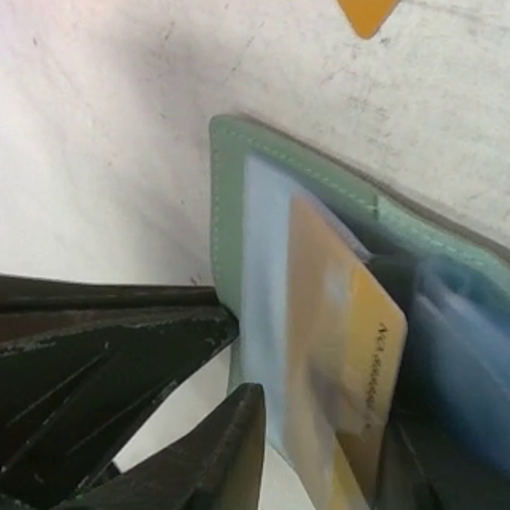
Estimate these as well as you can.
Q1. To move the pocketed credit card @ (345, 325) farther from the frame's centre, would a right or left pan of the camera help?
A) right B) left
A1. B)

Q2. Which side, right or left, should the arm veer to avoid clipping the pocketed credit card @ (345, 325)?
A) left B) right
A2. A)

